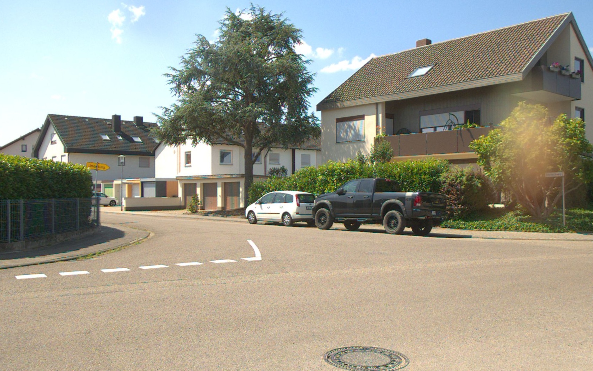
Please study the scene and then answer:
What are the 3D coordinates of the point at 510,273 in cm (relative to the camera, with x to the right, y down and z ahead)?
(358, 141, 960)

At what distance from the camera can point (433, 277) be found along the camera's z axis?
9.34 meters

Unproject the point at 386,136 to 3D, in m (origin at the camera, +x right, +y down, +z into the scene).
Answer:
(5.19, -2.67, 32.96)

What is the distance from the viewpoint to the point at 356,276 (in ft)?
31.7

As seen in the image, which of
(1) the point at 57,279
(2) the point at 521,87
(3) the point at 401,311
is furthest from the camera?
(2) the point at 521,87

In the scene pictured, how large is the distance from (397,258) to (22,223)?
9828mm

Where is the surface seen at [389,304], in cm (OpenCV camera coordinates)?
(118, 143, 722)

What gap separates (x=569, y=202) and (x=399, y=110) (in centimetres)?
1119

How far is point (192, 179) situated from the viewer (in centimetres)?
4766

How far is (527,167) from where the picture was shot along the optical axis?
25816 millimetres

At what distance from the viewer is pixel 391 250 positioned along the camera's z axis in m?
13.9

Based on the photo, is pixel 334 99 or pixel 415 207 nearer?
pixel 415 207

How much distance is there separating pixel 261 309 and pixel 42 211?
1220cm

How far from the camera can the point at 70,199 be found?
61.6 feet

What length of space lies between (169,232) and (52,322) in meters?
15.7

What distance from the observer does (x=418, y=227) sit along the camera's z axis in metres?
22.4

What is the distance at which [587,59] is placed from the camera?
33.2m

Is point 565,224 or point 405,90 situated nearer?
point 565,224

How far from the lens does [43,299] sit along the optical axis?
25.6 ft

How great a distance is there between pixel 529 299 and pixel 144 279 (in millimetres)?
5968

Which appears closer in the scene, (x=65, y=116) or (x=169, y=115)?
(x=169, y=115)

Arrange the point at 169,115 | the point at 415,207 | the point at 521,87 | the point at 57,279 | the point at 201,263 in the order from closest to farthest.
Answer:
the point at 57,279 → the point at 201,263 → the point at 415,207 → the point at 521,87 → the point at 169,115

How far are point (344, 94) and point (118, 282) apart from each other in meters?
29.7
